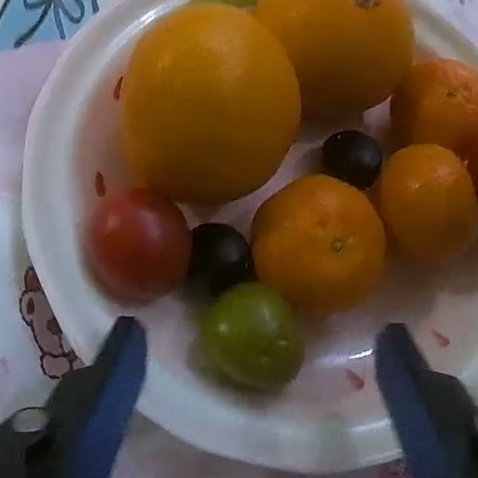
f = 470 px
- In the real world, how wide is the red tomato at column 140, row 243?
[A] 4.6 cm [B] 2.0 cm [C] 3.0 cm
- C
- Of the two, the white plate at column 477, row 315 and the red tomato at column 140, row 243, which one is farther back?
[A] the red tomato [B] the white plate
- B
- Tell me how far into the scene the green tomato at column 250, row 339 sits, measured from the camera.
[A] 5.7 cm [B] 12.6 cm [C] 3.8 cm [D] 8.5 cm
- B
